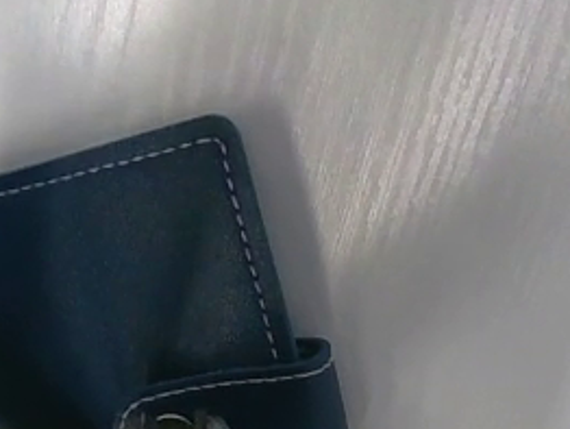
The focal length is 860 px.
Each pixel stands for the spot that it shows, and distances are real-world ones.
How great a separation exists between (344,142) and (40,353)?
2.79 inches

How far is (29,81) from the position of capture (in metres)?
0.17

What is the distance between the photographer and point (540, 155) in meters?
0.13

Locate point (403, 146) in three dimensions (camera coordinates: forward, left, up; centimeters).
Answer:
(14.1, -1.9, 1.0)

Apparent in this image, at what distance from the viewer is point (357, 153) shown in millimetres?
144

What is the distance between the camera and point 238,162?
14.7cm

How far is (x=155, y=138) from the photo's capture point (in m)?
0.15

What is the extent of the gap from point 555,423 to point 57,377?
90 mm

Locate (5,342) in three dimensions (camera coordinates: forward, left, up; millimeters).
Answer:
(164, 56, -25)

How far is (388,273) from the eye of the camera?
14.6 cm

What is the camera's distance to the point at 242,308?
145 mm

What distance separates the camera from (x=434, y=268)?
143 mm

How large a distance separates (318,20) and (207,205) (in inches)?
1.37

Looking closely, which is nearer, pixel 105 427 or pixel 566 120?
pixel 566 120

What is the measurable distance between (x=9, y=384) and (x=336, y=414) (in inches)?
2.63

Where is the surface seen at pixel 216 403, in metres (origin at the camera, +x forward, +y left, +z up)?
(0.146, 0.012, -0.033)

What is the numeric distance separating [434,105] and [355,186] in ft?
0.06

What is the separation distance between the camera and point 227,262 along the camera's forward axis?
0.15 metres

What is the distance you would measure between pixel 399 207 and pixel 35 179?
0.07 metres
